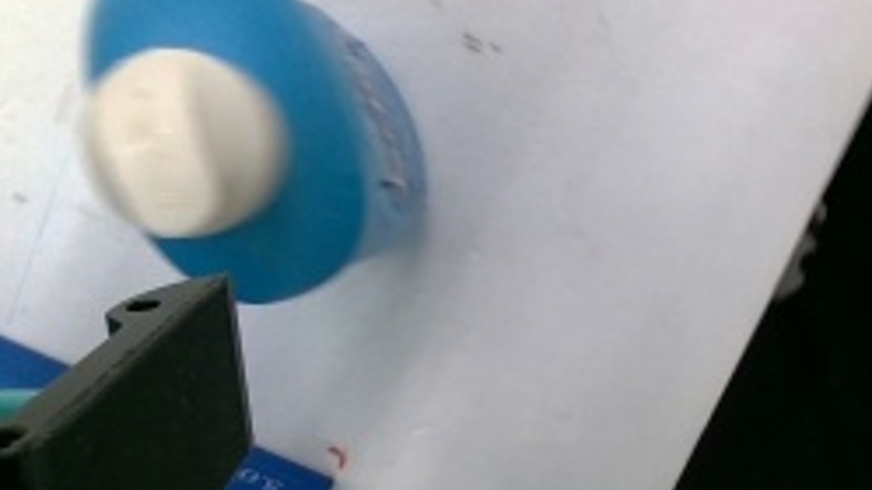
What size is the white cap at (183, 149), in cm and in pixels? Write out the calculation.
Real span ≈ 3.3 cm
Edge pixels: (183, 50), (183, 236)
Span in the image = 236 - 50 = 186 px
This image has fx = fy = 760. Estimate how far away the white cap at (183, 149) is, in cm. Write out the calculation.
Distance from the camera = focal length × real span / span in the image = 760 × 3.3 / 186 = 13.5 cm
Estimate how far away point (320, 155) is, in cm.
15.8
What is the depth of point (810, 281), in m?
0.479
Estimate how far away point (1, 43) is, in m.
0.304
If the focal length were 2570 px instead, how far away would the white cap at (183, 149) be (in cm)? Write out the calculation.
Distance from the camera = focal length × real span / span in the image = 2570 × 3.3 / 186 = 45.6 cm
